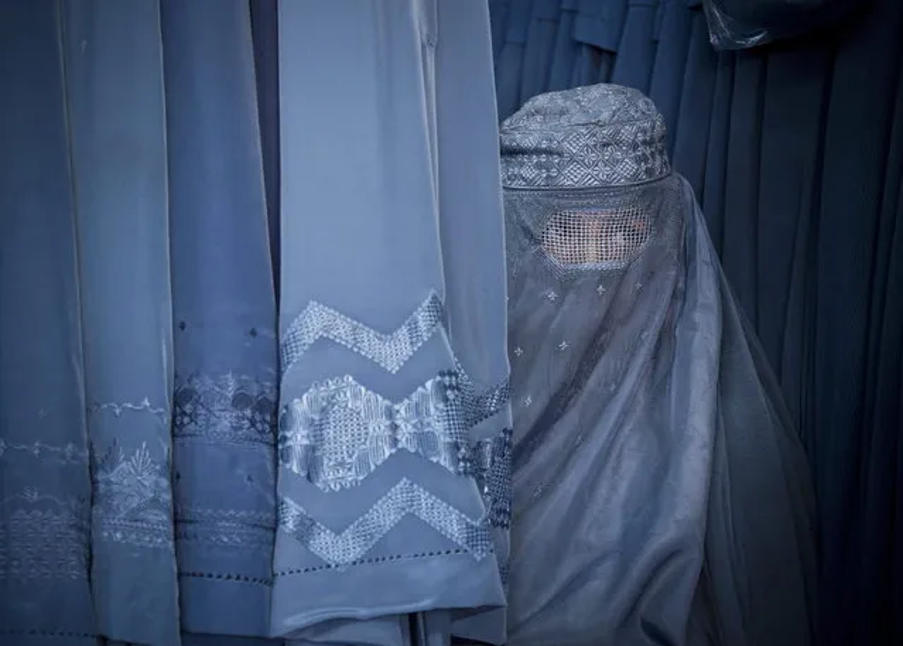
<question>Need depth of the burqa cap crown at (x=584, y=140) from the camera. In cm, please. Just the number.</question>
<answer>163.3</answer>
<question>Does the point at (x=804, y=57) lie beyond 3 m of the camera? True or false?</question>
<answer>False.</answer>
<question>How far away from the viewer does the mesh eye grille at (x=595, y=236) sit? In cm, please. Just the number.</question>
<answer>163.9</answer>
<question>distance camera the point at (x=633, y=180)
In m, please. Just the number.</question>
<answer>1.643</answer>
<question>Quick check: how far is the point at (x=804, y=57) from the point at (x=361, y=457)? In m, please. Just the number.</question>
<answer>0.803</answer>
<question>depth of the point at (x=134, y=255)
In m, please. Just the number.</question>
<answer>1.272</answer>
